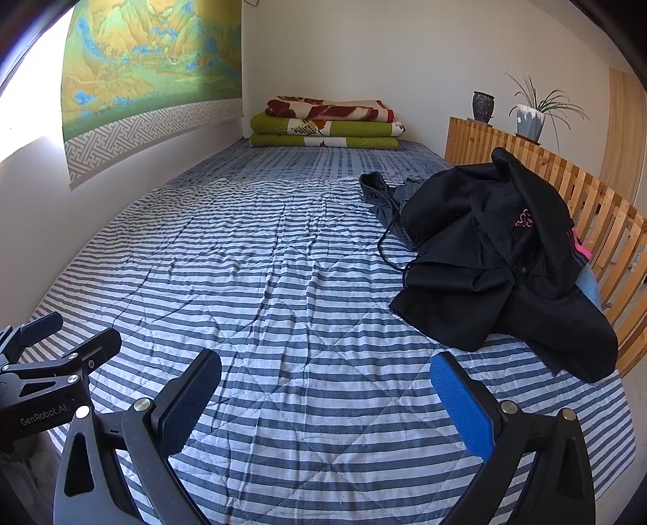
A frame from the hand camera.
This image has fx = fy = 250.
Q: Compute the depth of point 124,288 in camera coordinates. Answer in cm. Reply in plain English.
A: The estimated depth of point 124,288 from the camera is 38.4 cm.
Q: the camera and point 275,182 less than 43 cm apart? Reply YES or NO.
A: NO
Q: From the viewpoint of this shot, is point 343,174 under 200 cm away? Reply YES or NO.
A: YES
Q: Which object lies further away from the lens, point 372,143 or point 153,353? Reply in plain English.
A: For point 372,143 versus point 153,353, the deeper object is point 372,143.
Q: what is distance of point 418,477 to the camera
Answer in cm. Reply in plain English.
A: The depth of point 418,477 is 17.2 cm.
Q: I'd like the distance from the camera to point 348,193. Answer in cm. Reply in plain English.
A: From where the picture was taken, point 348,193 is about 67.8 cm away.
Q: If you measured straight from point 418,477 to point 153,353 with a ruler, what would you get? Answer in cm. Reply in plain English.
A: Between point 418,477 and point 153,353, the distance is 36.8 cm.
